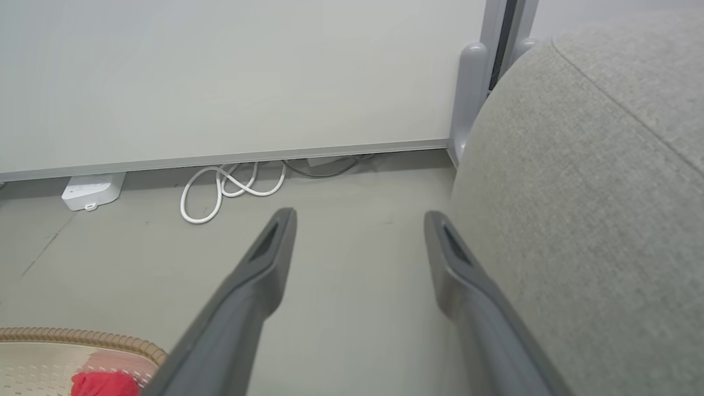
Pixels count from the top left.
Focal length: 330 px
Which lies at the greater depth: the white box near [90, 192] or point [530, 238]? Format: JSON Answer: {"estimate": "white box near [90, 192]"}
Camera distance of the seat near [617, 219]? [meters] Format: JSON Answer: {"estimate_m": 0.121}
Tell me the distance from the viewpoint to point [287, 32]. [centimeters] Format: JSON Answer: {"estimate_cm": 45.0}
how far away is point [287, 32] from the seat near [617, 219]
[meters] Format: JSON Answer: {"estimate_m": 0.448}
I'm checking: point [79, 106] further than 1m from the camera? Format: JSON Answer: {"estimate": false}
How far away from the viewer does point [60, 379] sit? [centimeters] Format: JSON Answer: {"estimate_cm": 31.1}
